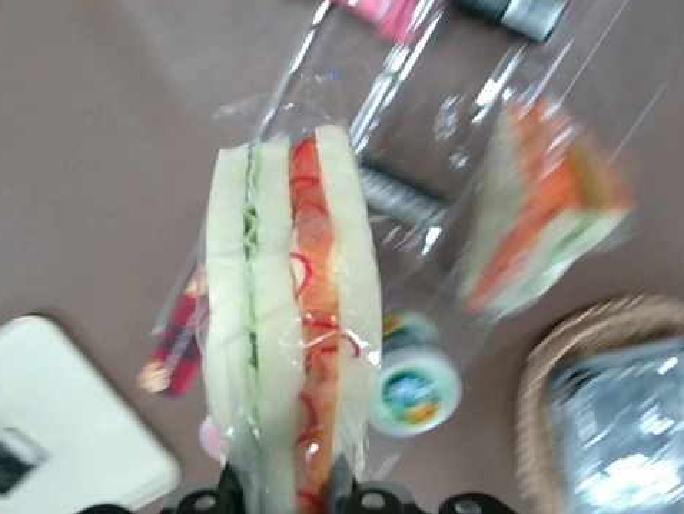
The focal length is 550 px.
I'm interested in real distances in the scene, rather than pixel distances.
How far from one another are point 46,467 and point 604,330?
64.7 centimetres

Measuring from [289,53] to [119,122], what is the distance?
0.18 meters

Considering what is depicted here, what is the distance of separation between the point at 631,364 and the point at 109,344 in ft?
1.75

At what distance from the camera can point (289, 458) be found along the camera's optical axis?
12.9 centimetres

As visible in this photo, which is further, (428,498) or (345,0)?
(428,498)

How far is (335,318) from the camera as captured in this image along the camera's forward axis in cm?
14.1

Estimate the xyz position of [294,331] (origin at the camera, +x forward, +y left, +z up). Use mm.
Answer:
(139, 12, -19)

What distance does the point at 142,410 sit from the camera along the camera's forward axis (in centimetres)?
62.5

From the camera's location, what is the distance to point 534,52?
504mm

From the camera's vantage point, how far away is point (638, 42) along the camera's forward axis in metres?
0.50

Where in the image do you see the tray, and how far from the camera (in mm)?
(82, 405), 622 mm

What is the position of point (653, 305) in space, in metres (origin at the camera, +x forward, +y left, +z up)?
(0.535, -0.300, -0.047)

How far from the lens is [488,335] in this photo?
590mm

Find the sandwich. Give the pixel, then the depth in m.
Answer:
(295, 335), 0.138 m

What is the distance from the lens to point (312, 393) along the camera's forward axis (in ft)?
0.44

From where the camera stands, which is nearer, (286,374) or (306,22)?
(286,374)

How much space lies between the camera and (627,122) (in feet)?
1.71

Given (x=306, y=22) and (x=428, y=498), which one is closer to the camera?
(x=306, y=22)

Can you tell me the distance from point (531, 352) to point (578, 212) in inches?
12.81
